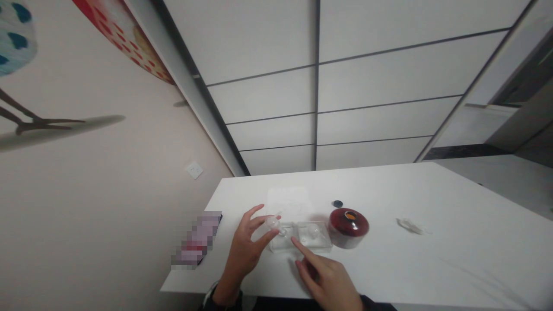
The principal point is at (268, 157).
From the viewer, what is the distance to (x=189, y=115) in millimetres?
699

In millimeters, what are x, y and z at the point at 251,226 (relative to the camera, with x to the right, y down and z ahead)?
(-35, 195, 290)

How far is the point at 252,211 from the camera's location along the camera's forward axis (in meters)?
0.29

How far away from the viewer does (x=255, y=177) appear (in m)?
0.61

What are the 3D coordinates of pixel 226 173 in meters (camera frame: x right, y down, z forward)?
(-0.286, 0.143, 0.958)

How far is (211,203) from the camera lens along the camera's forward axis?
52.7 centimetres

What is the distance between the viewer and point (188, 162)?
666 mm

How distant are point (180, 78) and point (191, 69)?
0.14 metres

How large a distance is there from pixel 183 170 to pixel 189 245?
15.12 inches

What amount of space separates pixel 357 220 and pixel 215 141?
806 millimetres

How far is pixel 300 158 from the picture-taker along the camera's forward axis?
926 millimetres

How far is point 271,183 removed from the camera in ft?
1.87

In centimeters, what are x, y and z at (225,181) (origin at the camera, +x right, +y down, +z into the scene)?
(-19.9, 14.6, 63.5)

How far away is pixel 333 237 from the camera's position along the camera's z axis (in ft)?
1.08

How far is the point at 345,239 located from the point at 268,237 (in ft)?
0.56

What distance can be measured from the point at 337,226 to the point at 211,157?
745 millimetres

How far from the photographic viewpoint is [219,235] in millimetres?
392
